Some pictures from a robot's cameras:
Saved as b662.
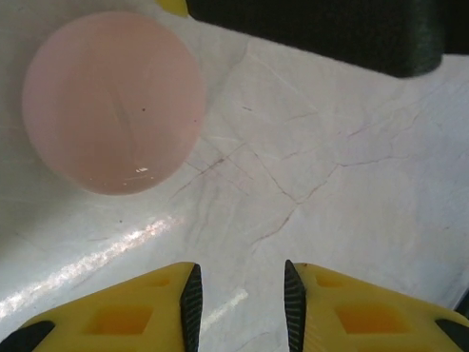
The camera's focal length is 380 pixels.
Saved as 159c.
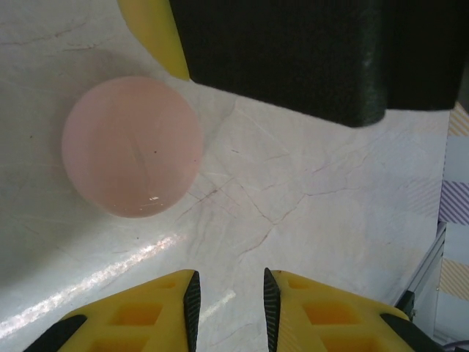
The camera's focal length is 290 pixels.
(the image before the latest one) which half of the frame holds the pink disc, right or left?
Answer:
left
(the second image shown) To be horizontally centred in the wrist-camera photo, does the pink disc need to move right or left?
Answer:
right
